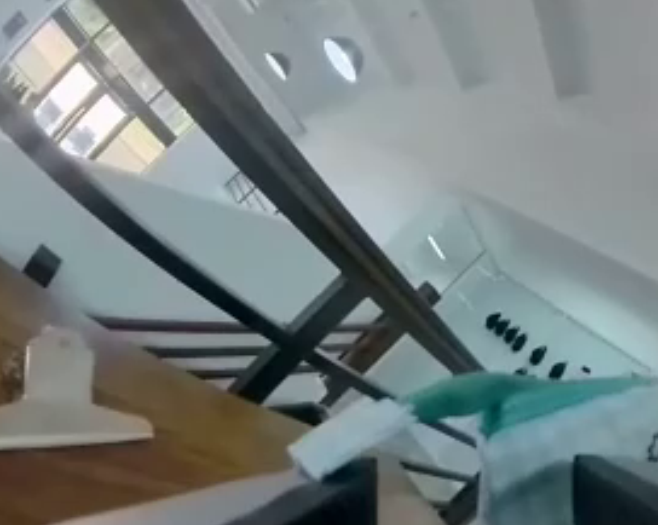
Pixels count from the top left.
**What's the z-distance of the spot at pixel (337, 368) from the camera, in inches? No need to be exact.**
31 inches

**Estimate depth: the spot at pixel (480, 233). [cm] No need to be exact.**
441 centimetres

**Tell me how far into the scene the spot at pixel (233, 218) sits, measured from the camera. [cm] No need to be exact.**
213 centimetres

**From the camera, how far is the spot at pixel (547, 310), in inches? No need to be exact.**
154 inches

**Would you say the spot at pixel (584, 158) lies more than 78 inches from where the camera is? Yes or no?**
yes

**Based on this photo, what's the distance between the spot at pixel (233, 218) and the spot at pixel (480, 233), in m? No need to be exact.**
3.34 metres

